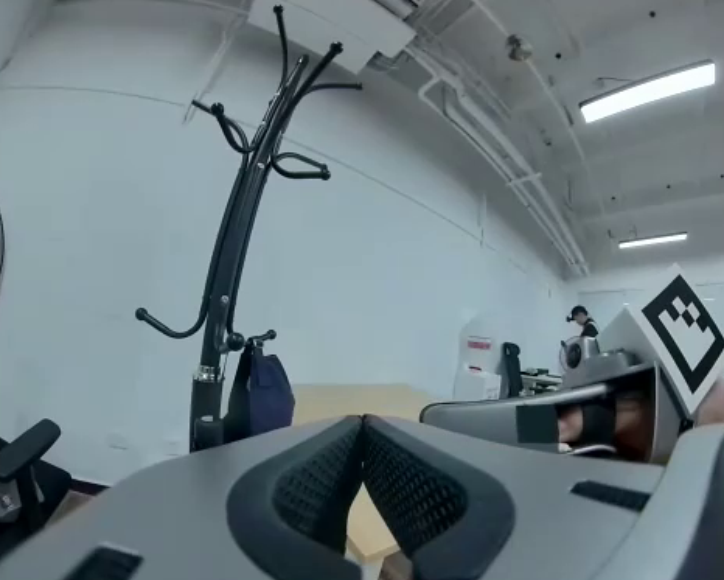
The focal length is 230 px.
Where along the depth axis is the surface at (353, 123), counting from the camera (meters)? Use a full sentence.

The distance from the camera to the surface at (353, 123) is 1.618 meters.

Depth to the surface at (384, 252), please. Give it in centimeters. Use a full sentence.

Seen from the camera, the surface at (384, 252) lies at a depth of 164.9 centimeters.

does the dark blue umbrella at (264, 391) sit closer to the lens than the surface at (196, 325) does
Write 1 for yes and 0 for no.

0

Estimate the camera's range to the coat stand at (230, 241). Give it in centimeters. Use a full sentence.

From the viewpoint of this photo, the coat stand at (230, 241) is 37.0 centimeters away.

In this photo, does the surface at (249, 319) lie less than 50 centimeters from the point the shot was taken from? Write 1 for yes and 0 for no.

0

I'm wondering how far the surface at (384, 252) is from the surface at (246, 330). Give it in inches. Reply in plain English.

Straight-line distance, the surface at (246, 330) to the surface at (384, 252): 40.5 inches.

